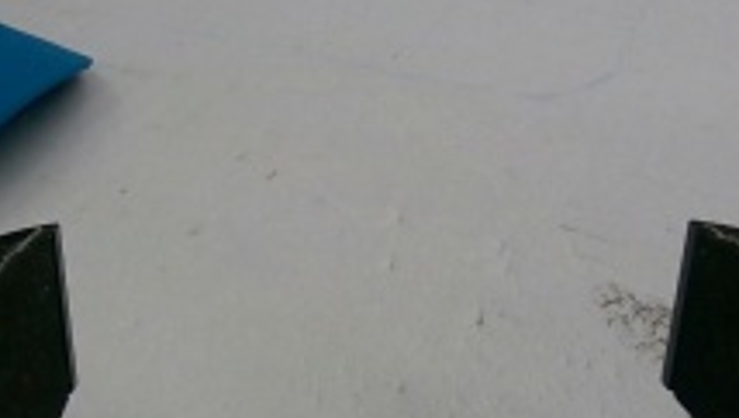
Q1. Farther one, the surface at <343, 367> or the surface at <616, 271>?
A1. The surface at <616, 271>.

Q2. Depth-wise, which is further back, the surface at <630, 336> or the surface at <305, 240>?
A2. The surface at <305, 240>.

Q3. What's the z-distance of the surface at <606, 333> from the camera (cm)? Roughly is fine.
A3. 17 cm.

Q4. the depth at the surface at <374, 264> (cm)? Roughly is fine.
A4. 19 cm.

